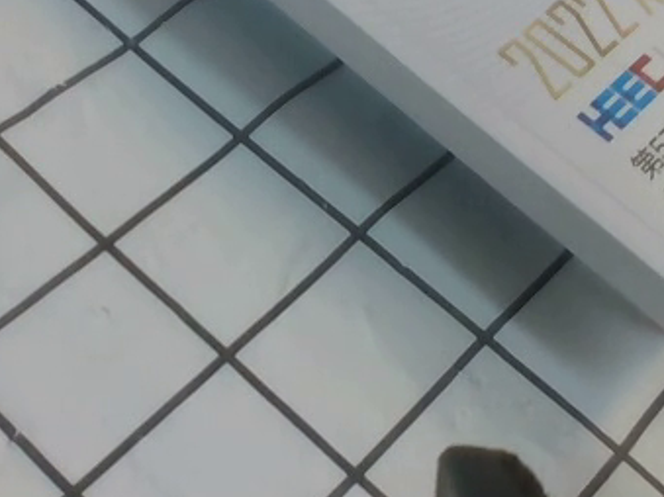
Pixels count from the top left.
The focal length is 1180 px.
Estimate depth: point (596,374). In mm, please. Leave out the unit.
286
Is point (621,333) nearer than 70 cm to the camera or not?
yes
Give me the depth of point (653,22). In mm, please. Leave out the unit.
311
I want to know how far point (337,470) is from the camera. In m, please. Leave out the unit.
0.257
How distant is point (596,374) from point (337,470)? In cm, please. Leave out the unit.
6.9
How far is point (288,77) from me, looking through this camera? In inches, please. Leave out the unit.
12.3
